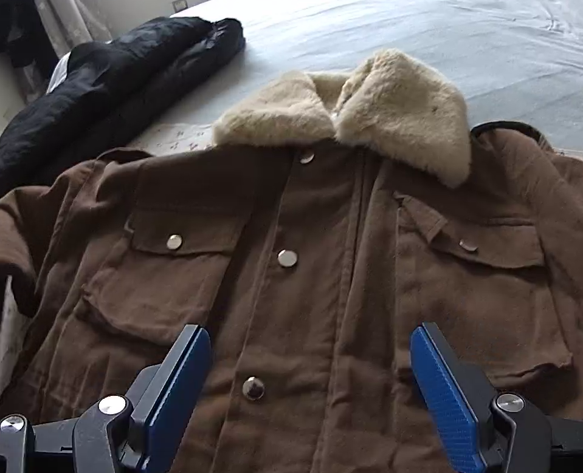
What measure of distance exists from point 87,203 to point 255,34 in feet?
1.880

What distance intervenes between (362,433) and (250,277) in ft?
0.485

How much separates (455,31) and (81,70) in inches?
27.09

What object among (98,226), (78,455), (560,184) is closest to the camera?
(78,455)

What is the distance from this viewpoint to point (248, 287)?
290mm

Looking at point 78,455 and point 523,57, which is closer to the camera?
point 78,455

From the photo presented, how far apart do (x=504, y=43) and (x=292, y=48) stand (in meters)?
0.387

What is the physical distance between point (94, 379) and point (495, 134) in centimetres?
42.9

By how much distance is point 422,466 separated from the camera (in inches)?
6.91

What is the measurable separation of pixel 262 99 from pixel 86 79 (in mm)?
354

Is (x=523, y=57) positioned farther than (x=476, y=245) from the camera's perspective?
Yes

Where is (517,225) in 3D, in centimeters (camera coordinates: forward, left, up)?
(26.0, -17.8, 0.9)

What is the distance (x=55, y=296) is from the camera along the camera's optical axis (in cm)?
31.5

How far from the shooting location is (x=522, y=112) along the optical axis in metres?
0.391

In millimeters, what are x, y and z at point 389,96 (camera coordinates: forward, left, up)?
(331, -92, 133)

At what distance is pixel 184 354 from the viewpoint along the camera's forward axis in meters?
0.099

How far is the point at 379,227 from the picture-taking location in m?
0.277

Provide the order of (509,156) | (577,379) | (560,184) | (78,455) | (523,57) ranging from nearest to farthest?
(78,455) → (577,379) → (560,184) → (509,156) → (523,57)

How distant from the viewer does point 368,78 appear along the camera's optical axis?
0.349 m

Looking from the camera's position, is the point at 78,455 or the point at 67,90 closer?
the point at 78,455

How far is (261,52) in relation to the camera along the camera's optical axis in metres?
0.658

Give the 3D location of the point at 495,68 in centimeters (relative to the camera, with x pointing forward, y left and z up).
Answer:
(46.8, -30.5, 25.6)

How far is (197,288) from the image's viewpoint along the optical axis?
0.288 metres
